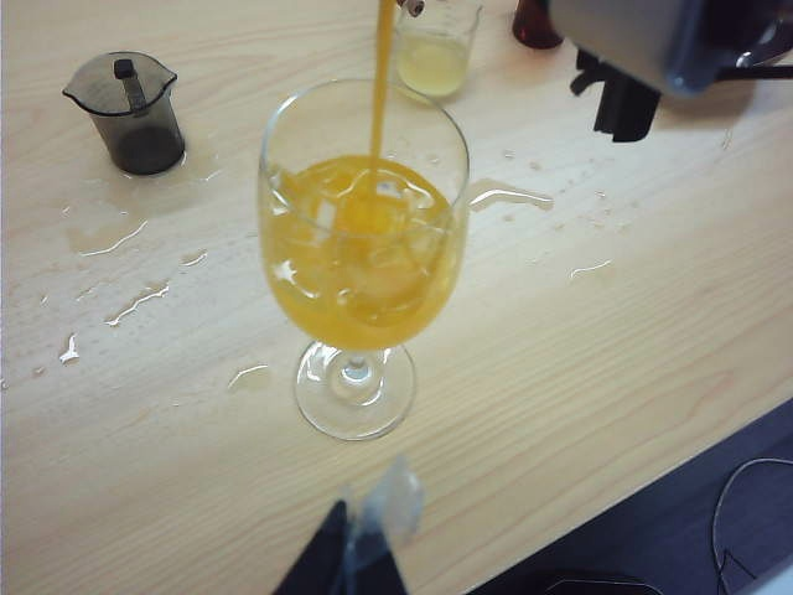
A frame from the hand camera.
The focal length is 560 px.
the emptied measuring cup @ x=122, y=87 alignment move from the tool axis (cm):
left: 18.9; up: 1.9
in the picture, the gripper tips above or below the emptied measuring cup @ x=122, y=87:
below
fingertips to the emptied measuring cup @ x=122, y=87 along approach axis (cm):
34.2
